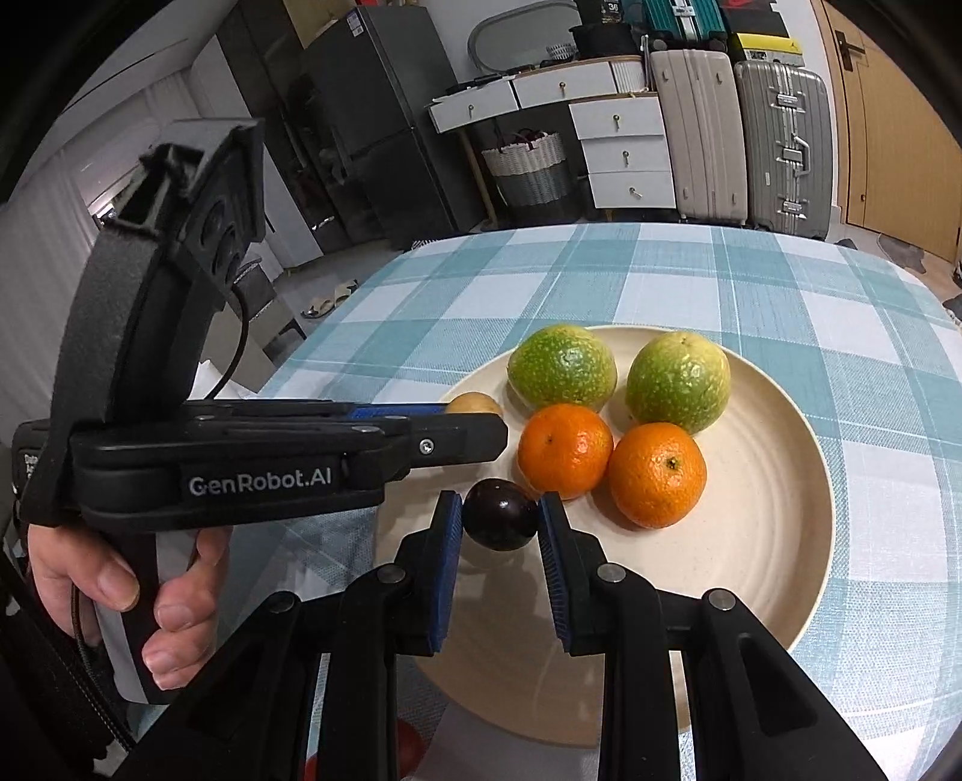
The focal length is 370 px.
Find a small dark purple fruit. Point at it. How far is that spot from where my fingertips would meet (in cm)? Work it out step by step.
Where the fingertips would meet: at (501, 516), depth: about 12.9 cm
Small dark purple fruit: at (501, 523), depth: about 11.0 cm
Forward = object depth - fingertip depth = 11.0 - 12.9 = -1.9 cm
Right of the fingertips: about 0.0 cm
Down from the fingertips: about -0.3 cm
Total distance = sqrt(forward^2 + right^2 + down^2) = sqrt((-1.9)^2 + 0.0^2 + (-0.3)^2) = 1.9 cm
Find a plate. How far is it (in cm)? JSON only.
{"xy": [782, 541], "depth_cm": 11.0}
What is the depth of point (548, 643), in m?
0.122
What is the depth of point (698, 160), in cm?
102.8
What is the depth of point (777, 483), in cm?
12.5
